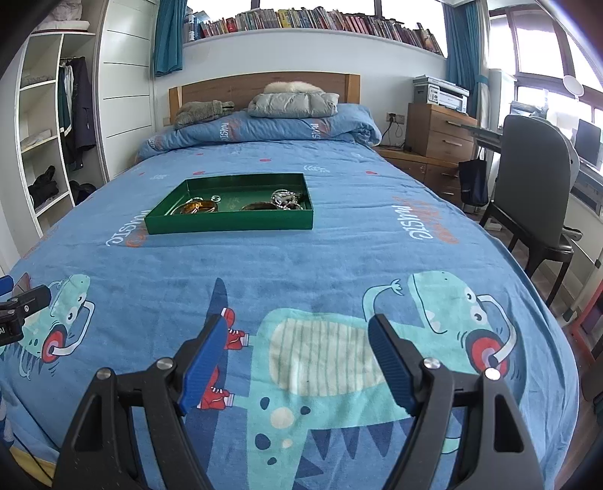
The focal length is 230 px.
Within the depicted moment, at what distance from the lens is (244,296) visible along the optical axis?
0.252m

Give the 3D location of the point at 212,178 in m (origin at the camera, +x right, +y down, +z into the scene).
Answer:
(-0.212, -0.187, 0.526)

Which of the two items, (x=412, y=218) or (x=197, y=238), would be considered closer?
(x=197, y=238)

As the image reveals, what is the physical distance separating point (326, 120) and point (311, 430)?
1436 mm

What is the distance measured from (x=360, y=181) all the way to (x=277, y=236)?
370mm

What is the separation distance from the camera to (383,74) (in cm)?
138.3

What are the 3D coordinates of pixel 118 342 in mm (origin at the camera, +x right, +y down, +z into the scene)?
(-206, 101, 190)

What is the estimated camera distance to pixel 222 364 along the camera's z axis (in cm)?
18.7

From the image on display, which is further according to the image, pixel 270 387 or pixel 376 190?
pixel 376 190

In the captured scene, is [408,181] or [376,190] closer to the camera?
[376,190]

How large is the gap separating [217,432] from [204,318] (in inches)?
4.75

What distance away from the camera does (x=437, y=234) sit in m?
0.370

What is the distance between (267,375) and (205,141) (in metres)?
1.432

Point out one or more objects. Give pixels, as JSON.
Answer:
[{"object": "shelf", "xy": [320, 19]}]

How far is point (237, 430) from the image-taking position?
0.139m

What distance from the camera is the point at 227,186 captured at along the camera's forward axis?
537 millimetres

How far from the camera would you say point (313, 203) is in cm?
46.6

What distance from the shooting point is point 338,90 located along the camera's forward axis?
1.451 metres
